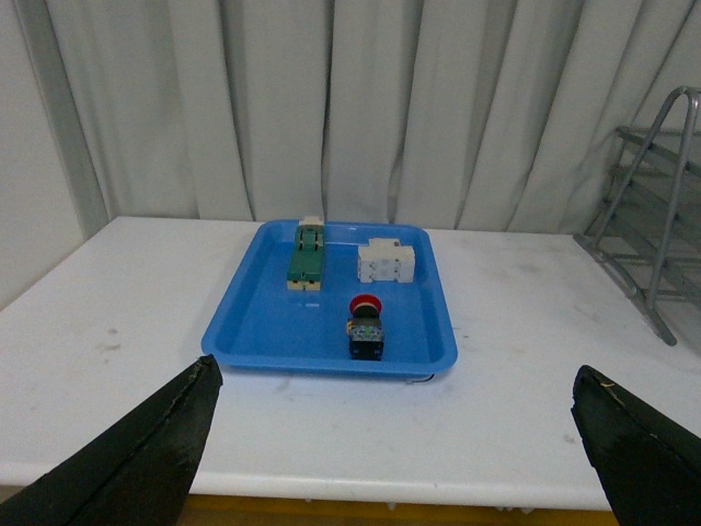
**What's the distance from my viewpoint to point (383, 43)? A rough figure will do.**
About 58 cm.

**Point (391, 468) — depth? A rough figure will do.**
About 36 cm.

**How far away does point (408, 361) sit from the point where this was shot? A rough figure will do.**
About 48 cm.

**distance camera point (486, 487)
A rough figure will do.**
About 35 cm.

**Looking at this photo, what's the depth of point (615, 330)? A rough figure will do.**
About 53 cm.

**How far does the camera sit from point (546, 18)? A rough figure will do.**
About 57 cm.

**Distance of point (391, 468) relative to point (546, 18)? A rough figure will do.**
About 58 cm.

